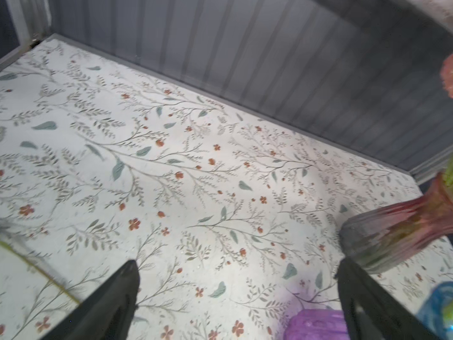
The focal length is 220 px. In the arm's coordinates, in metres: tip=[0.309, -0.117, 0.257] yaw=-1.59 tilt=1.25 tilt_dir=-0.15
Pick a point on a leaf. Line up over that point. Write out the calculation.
Leaf: at (219, 291)
Going straight down, the gripper lands at: (157, 333)
Error right in the image ≈ 0.076 m
Error up in the image ≈ 0.046 m
Image right, in the arm's axes = (cos(yaw), sin(yaw)) = (cos(-1.59), sin(-1.59)) = (-0.019, -1.000)
Image up, in the arm's axes = (-sin(yaw), cos(yaw)) = (1.000, -0.019)
Move = error right × image right + error up × image up = 0.076 × (-0.019, -1.000) + 0.046 × (1.000, -0.019) = (0.045, -0.077) m
New position = tip + move = (0.309, -0.117) + (0.045, -0.077) = (0.354, -0.194) m
Length of the move = √(0.045² + (-0.077)²) = 0.089 m
Already lined up (within 0.02 m)? 0.089 ≥ 0.02, so no
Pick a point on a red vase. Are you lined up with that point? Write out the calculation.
Red vase: at (384, 235)
Going straight down, the gripper lands at: (157, 333)
Error right in the image ≈ 0.339 m
Error up in the image ≈ 0.126 m
Image right, in the arm's axes = (cos(yaw), sin(yaw)) = (cos(-1.59), sin(-1.59)) = (-0.019, -1.000)
Image up, in the arm's axes = (-sin(yaw), cos(yaw)) = (1.000, -0.019)
Move = error right × image right + error up × image up = 0.339 × (-0.019, -1.000) + 0.126 × (1.000, -0.019) = (0.120, -0.341) m
New position = tip + move = (0.309, -0.117) + (0.120, -0.341) = (0.429, -0.458) m
Length of the move = √(0.120² + (-0.341)²) = 0.361 m
Lined up (within 0.02 m)? 0.361 ≥ 0.02, so no
